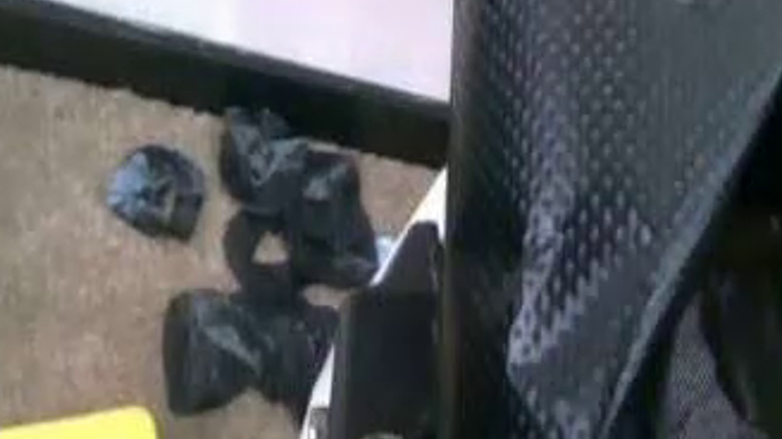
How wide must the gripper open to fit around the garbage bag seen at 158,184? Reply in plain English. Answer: Probably around 60 millimeters.
